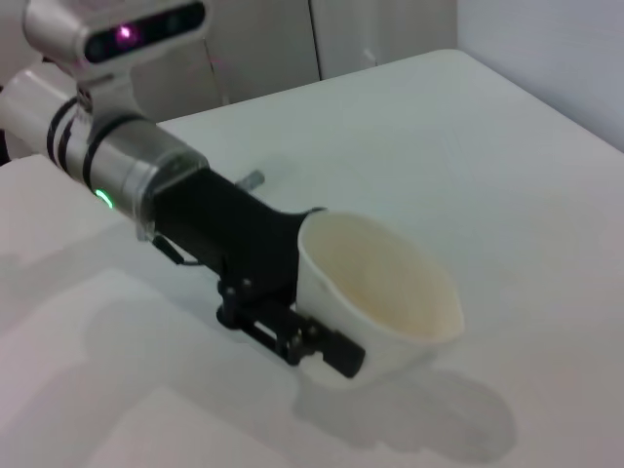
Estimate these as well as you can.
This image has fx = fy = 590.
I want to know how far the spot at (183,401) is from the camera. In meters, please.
~0.403m.
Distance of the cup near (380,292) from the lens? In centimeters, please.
~32.7cm.
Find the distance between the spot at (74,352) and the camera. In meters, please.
~0.451m.
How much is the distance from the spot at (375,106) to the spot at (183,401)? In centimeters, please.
~44.9cm.
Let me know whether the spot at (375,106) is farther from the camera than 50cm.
Yes.
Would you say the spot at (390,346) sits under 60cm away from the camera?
Yes.
